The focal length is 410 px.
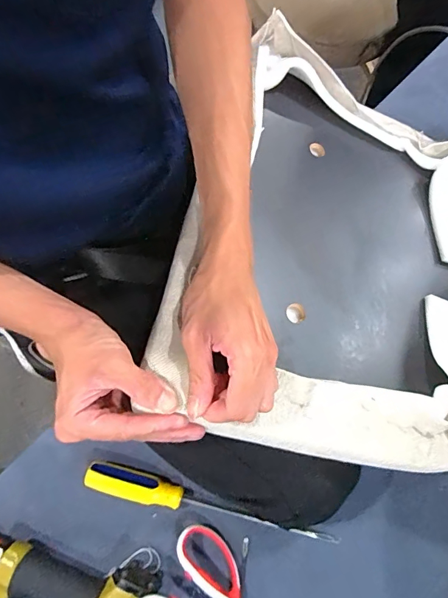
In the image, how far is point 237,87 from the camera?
1.088 ft

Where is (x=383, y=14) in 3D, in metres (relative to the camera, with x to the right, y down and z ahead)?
(0.422, -0.755, 1.026)

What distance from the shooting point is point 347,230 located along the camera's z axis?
47.3 cm

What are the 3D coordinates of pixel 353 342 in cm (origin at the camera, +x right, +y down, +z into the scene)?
(13.1, 4.3, 40.6)

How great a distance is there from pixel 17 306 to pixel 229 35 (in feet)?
0.88

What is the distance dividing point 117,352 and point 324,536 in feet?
1.10

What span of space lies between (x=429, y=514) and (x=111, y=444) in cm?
38.7

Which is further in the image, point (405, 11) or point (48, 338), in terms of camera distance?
point (405, 11)

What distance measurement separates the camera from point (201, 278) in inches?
13.23

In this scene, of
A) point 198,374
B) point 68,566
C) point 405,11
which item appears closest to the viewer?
point 198,374

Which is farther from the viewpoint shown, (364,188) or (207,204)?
(364,188)

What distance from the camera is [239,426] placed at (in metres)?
0.35

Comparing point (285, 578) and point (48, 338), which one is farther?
point (285, 578)

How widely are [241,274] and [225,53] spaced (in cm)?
17.6

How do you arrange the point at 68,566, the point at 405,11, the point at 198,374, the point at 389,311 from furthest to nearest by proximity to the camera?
1. the point at 405,11
2. the point at 68,566
3. the point at 389,311
4. the point at 198,374

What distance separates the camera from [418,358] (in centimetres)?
41.3

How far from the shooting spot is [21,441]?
1.31 metres

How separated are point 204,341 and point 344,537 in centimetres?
32.4

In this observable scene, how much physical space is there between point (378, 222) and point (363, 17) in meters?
0.89

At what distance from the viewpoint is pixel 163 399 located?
326mm

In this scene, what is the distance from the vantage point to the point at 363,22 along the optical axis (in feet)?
3.44

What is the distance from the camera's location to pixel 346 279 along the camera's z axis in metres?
0.44

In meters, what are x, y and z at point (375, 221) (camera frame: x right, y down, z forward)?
(0.186, -0.096, 0.486)
